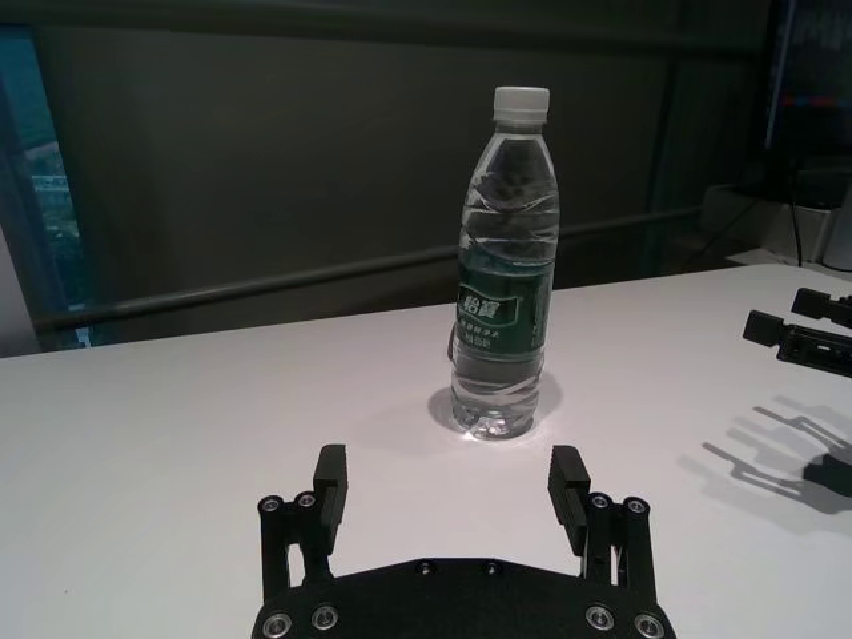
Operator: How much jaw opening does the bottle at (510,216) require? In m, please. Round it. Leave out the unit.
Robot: 0.06
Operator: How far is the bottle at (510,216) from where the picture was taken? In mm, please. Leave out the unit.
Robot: 307
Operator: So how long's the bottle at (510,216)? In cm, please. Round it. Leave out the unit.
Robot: 22
